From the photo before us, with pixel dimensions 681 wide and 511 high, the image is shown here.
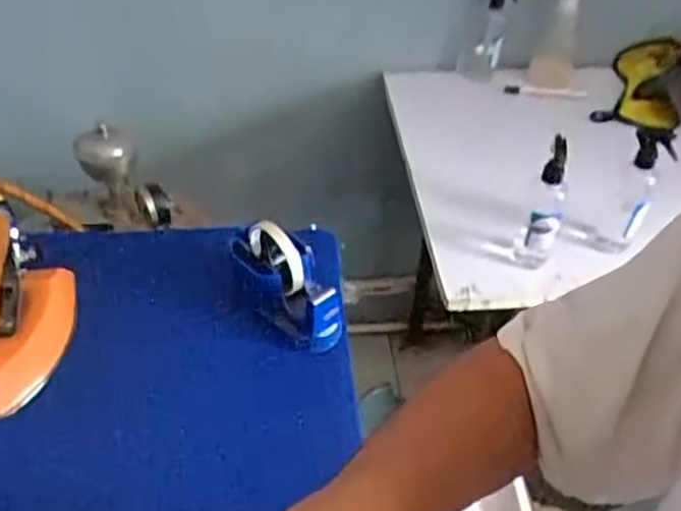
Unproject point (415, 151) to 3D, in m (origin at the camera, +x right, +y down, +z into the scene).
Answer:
(0.127, -0.177, 1.257)

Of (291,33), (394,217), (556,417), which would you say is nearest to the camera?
(556,417)

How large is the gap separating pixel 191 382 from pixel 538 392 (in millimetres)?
483

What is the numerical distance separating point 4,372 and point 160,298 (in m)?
0.182

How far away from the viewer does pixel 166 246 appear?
83.9 cm

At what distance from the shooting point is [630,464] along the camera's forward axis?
35.4 centimetres

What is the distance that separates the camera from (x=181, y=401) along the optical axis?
797 millimetres

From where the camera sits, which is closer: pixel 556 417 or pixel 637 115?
pixel 556 417

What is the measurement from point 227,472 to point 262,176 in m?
0.747

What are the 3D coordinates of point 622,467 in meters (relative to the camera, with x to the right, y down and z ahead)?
(0.136, 0.103, 0.359)

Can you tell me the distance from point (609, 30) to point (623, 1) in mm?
52

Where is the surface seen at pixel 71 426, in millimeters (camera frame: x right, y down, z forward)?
(-295, 187, 773)

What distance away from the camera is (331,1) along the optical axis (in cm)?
97.8

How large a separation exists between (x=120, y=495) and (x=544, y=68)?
103.0 centimetres

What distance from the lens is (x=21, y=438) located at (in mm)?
756

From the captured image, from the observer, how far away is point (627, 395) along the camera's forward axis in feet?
1.149

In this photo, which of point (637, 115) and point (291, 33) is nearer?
point (291, 33)

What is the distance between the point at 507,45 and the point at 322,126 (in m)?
0.364

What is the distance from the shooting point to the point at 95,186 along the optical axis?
112.4 centimetres

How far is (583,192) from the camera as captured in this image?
131.5 cm

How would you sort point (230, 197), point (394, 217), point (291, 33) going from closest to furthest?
point (291, 33) → point (230, 197) → point (394, 217)

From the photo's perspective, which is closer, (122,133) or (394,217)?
(122,133)

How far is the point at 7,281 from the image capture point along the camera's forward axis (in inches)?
30.52
